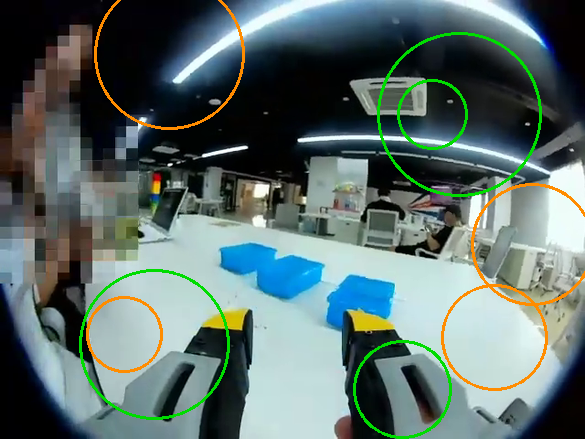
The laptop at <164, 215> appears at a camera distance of 0.82 meters.
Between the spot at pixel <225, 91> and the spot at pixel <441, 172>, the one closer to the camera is the spot at pixel <225, 91>.
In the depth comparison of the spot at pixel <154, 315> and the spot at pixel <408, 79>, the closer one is the spot at pixel <154, 315>.
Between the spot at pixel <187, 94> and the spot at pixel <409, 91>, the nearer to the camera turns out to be the spot at pixel <409, 91>.
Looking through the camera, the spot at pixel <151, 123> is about 3.08 meters away.
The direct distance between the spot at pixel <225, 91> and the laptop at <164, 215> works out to 2.56 meters.
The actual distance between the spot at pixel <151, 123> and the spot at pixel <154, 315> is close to 4.80 meters.
